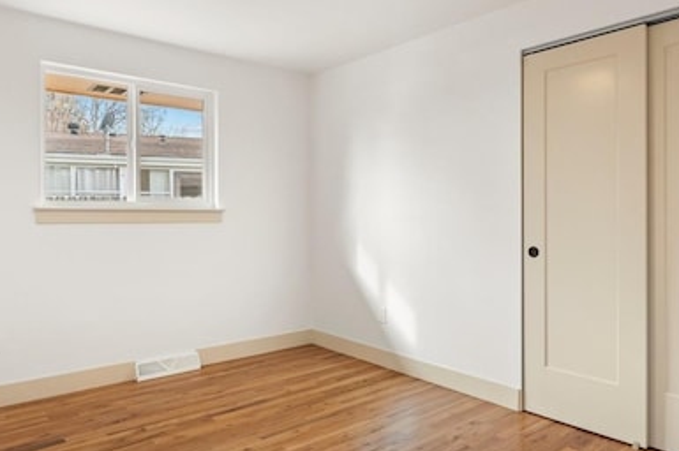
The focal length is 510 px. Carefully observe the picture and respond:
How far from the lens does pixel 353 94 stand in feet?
14.2

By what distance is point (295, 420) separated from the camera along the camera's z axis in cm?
300

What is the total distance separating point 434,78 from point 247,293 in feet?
7.57

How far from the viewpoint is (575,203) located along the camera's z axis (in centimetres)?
299

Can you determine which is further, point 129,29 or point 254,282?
point 254,282

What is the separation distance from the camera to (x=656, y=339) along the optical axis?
273 cm

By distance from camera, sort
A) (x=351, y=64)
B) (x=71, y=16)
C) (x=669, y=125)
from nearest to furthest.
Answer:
(x=669, y=125) → (x=71, y=16) → (x=351, y=64)

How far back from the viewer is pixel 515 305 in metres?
3.23

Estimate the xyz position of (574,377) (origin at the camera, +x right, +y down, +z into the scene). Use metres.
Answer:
(1.33, 0.87, 3.01)

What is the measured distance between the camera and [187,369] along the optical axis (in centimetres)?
384

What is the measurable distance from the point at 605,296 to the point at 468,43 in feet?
5.97

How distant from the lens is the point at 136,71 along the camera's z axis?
368 centimetres

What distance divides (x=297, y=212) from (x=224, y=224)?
2.51 feet

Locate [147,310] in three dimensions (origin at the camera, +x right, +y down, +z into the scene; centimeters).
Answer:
(-145, 64, 374)

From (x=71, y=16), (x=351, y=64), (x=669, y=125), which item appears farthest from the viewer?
(x=351, y=64)

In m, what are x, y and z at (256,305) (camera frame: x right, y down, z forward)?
(-0.73, 0.70, 4.41)

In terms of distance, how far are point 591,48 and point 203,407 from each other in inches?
122

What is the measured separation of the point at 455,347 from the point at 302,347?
1578 mm

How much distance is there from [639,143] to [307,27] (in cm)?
217

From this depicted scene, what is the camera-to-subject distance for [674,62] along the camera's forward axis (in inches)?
105

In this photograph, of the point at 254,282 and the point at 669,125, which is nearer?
the point at 669,125

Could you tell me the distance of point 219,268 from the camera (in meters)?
4.16

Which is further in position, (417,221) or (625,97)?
(417,221)
